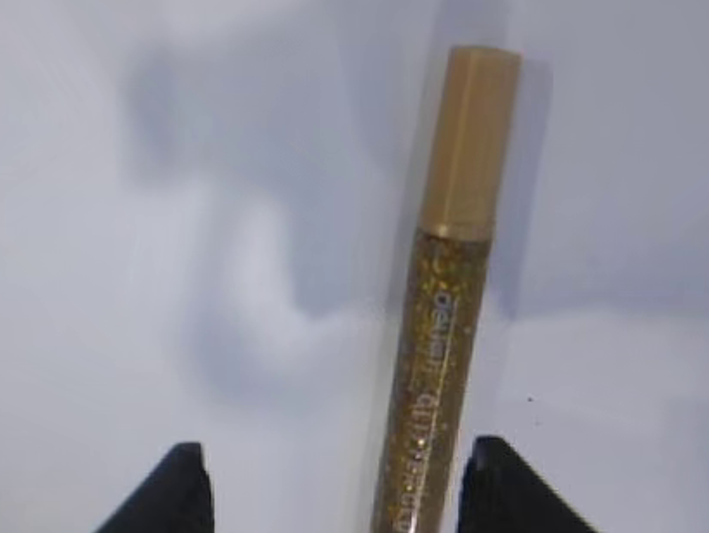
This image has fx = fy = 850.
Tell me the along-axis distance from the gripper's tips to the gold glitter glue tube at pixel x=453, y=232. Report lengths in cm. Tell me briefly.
Approximately 4 centimeters.
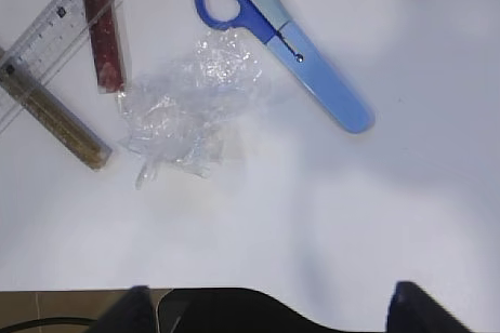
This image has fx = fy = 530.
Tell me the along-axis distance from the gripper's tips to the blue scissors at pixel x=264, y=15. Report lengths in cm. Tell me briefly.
Approximately 20 centimeters.
